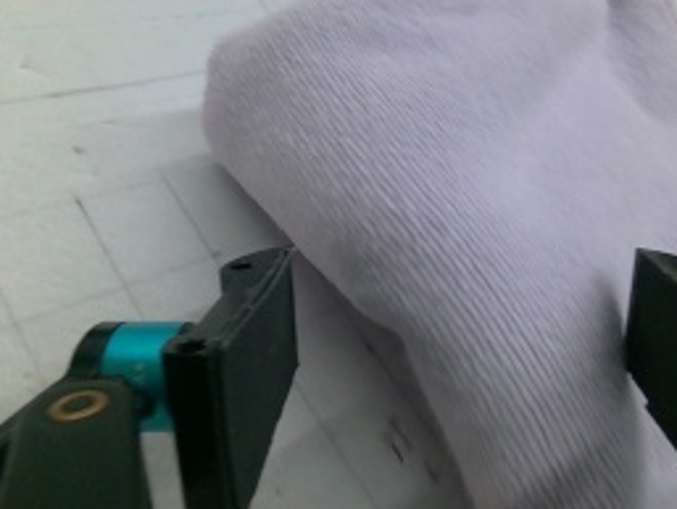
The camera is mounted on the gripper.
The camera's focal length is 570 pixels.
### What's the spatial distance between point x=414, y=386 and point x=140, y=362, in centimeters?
roughly 6.6cm

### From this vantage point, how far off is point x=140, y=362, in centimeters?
Roughly 7.5cm.

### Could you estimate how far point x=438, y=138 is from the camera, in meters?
It's roughly 0.097m from the lens.

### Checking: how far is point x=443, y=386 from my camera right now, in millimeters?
The camera is 85mm from point x=443, y=386.

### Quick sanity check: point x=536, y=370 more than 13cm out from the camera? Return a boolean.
False

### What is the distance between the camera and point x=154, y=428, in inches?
Roughly 2.9in from the viewpoint.

